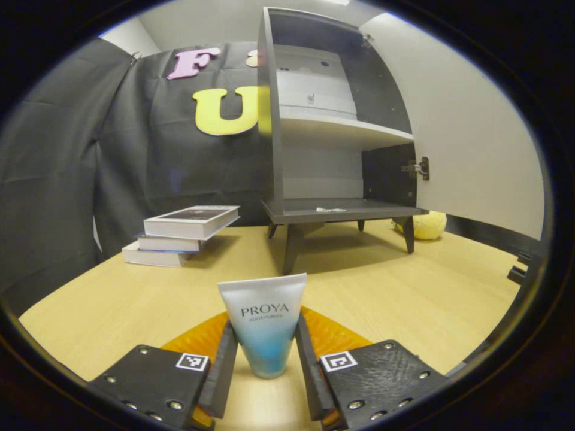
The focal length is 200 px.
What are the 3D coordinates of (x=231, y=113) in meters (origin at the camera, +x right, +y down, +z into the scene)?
(-0.241, -0.536, 0.736)

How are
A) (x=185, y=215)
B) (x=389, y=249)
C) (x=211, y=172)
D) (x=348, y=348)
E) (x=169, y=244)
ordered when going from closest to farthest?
(x=348, y=348) < (x=169, y=244) < (x=185, y=215) < (x=389, y=249) < (x=211, y=172)

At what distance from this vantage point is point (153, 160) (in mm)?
674

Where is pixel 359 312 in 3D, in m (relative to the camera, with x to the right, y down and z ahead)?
(0.118, 0.169, 0.249)

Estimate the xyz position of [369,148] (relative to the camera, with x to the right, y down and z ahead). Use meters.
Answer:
(0.282, -0.253, 0.572)

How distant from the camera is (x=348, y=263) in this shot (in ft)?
1.42

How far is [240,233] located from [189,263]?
29.3 centimetres

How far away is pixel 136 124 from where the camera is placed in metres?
0.60

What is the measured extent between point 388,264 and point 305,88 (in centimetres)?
74.2

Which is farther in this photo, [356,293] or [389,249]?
[389,249]

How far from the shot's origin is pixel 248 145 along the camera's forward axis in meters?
0.76

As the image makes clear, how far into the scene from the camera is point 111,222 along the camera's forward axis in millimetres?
617

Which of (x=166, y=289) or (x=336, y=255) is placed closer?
(x=166, y=289)

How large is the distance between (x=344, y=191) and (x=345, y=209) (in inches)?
11.55

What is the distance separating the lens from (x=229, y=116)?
2.413 feet

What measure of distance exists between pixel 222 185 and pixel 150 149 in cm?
40.9

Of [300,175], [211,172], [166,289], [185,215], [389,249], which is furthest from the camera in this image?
[211,172]

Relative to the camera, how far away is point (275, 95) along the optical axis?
0.30 metres

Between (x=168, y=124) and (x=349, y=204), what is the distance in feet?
2.80

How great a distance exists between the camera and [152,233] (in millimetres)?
374

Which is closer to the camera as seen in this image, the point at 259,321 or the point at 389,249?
the point at 259,321

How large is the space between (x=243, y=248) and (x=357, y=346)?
1.665 feet

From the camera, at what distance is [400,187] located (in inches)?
19.12
